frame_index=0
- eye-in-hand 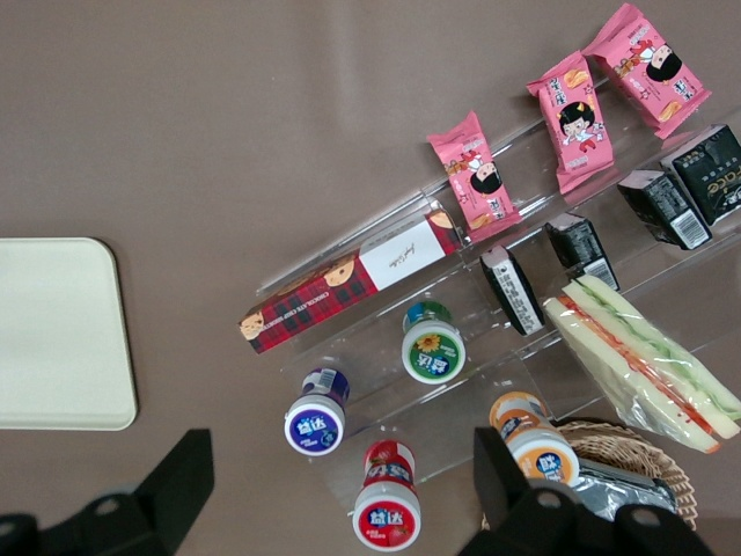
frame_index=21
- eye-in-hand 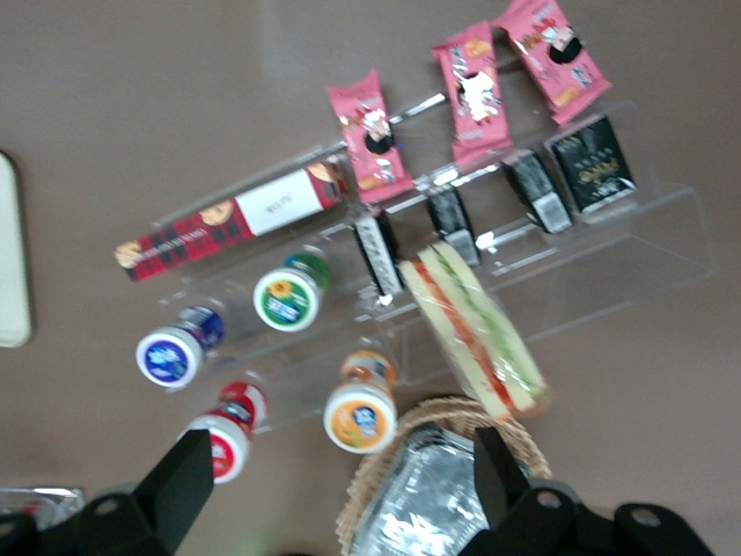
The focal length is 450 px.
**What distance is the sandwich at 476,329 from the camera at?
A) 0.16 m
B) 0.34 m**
B

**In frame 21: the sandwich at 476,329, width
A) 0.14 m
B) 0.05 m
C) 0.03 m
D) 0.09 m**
B

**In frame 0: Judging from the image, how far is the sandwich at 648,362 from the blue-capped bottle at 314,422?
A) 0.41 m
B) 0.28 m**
B

